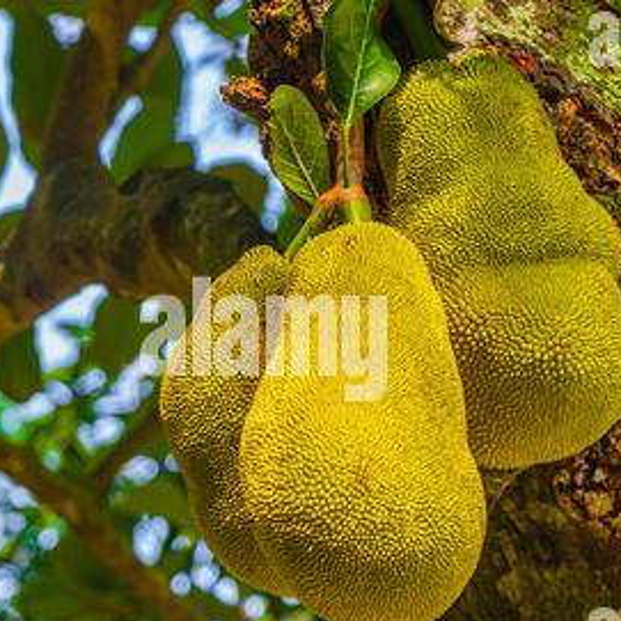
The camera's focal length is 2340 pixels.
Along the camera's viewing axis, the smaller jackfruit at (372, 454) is 1.9 m out.
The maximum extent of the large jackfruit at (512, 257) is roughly 0.4 m.
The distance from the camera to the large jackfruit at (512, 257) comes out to 2.0 m.
